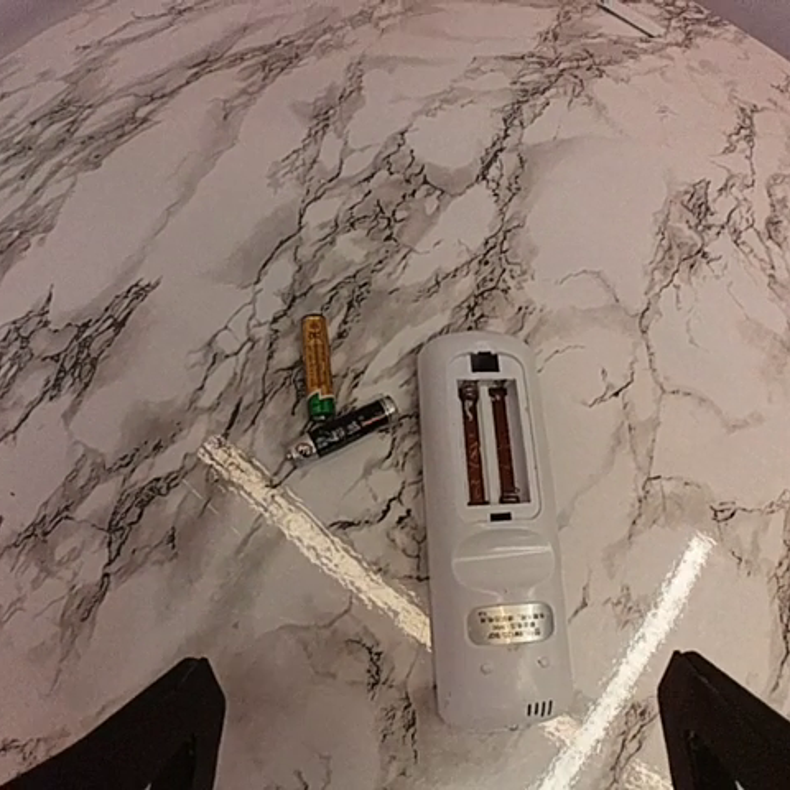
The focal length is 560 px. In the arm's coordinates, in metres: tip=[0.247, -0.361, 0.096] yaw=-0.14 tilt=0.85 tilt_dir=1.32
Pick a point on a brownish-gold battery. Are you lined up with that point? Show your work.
Brownish-gold battery: pixel (469, 390)
Spot straight below the gripper: (408, 672)
Offset right in the image: about 0.020 m
Offset up in the image: about 0.096 m
Image right, in the arm's axes = (cos(yaw), sin(yaw)) = (cos(-0.14), sin(-0.14)) = (0.990, -0.140)
Image up, in the arm's axes = (-sin(yaw), cos(yaw)) = (0.140, 0.990)
Move = offset right * image right + offset up * image up = 0.020 * (0.990, -0.140) + 0.096 * (0.140, 0.990) = (0.033, 0.092) m
Goal = tip + move = (0.247, -0.361) + (0.033, 0.092) = (0.280, -0.269) m
Length of the move = sqrt(0.033^2 + 0.092^2) = 0.098 m
Lined up (within 0.02 m)? 0.098 >= 0.02, so no
